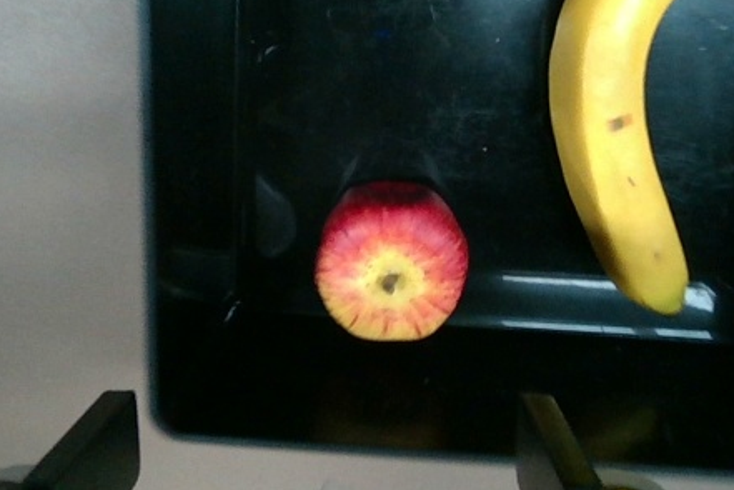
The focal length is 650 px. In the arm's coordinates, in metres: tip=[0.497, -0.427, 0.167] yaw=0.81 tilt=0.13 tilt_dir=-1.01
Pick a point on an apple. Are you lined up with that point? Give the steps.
Apple: pixel (393, 262)
Spot straight below the gripper: (351, 278)
Gap right in the image ≈ 0.017 m
Gap up in the image ≈ 0.007 m
Image right, in the arm's axes = (cos(yaw), sin(yaw)) = (cos(0.81), sin(0.81)) = (0.689, 0.724)
Image up, in the arm's axes = (-sin(yaw), cos(yaw)) = (-0.724, 0.689)
Move = gap right * image right + gap up * image up = 0.017 * (0.689, 0.724) + 0.007 * (-0.724, 0.689) = (0.007, 0.017) m
Goal = tip + move = (0.497, -0.427) + (0.007, 0.017) = (0.504, -0.410) m
Distance to move = sqrt(0.007^2 + 0.017^2) = 0.018 m
Lined up (within 0.02 m)? 0.018 < 0.02, so yes
